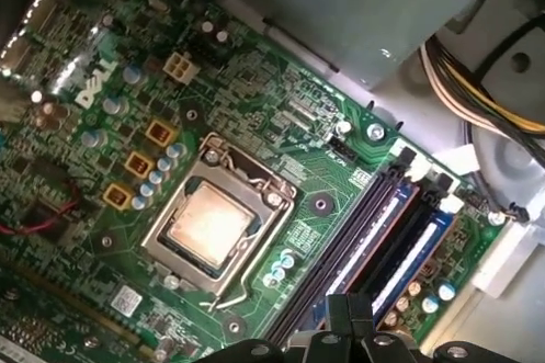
Is the processor socket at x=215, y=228 narrow enough relative to a 12 cm gripper opening? Return a boolean. Answer: True
If the camera stays put, does the green motherboard at x=156, y=91 need to go right or left to end up horizontally centred? Answer: Right
Does the processor socket need to move down or up in the image so that it reaches the green motherboard at x=156, y=91? Answer: Up
